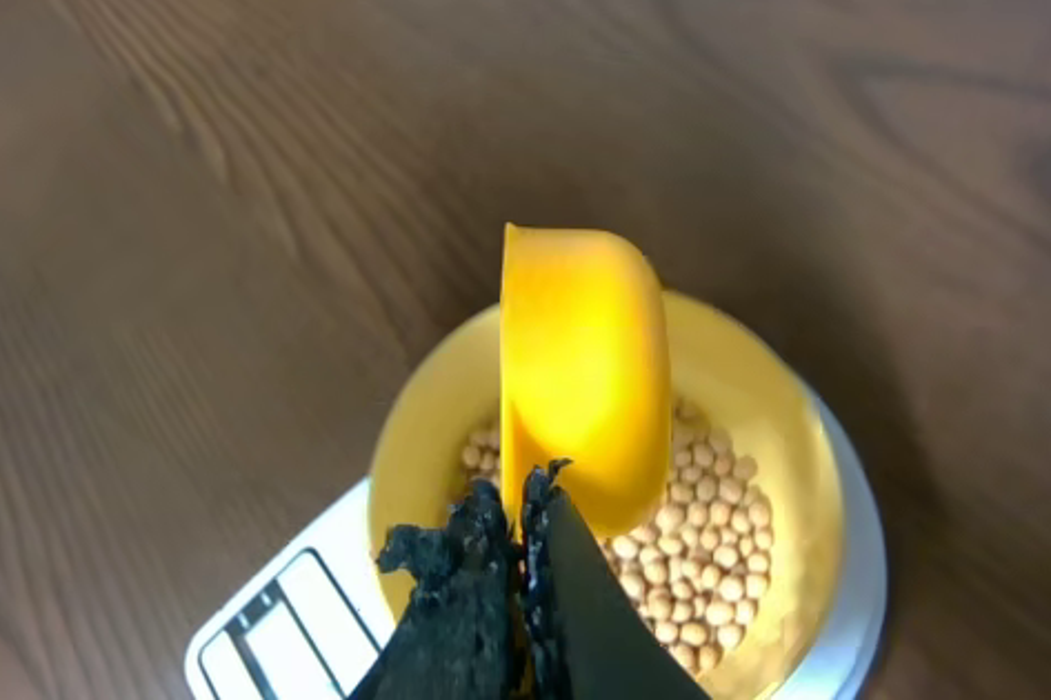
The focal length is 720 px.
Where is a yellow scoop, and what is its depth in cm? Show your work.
Pixel: (585, 412)
Edge pixels: (503, 381), (667, 381)
Size in the image = 667 - 503 = 164 px
True size ≈ 2.9 cm
Distance = focal length × true size / size in the image = 720 × 2.9 / 164 = 12.7 cm
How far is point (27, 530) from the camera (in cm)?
30.6
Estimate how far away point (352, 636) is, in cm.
23.6
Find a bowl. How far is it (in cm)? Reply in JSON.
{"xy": [734, 378], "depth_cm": 20.3}
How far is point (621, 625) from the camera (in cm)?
6.4
